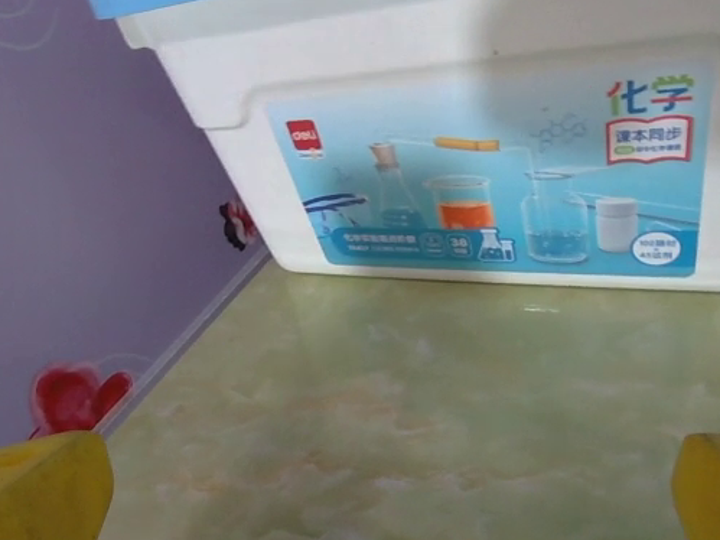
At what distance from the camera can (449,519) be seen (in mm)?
200

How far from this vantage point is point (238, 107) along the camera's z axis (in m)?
0.264

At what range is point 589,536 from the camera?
0.598 feet

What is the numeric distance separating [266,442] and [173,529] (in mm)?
48

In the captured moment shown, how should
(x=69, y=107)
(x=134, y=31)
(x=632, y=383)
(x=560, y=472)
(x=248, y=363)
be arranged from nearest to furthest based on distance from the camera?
1. (x=560, y=472)
2. (x=632, y=383)
3. (x=134, y=31)
4. (x=248, y=363)
5. (x=69, y=107)

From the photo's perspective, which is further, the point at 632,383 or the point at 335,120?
the point at 335,120

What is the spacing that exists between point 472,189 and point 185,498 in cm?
17.8

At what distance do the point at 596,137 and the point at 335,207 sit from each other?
129 millimetres

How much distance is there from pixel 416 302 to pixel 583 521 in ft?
0.452

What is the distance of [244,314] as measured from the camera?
331 millimetres

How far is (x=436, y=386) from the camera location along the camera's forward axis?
0.818ft

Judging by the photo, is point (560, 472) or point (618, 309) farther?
point (618, 309)

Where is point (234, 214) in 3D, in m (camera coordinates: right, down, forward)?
(-0.097, -0.043, 0.444)

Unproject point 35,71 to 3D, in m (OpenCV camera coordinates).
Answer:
(-0.175, -0.107, 0.307)

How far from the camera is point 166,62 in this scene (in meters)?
0.261

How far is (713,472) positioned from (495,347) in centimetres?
17.6

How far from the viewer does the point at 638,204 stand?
8.76 inches

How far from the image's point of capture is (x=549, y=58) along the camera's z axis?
195 mm

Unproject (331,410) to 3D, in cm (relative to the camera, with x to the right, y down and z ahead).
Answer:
(-1.3, 6.2, 25.5)

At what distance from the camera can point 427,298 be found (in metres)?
0.298

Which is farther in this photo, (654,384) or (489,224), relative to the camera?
(489,224)

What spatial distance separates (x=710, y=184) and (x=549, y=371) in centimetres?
9.7

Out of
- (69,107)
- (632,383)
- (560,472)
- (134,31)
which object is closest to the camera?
(560,472)
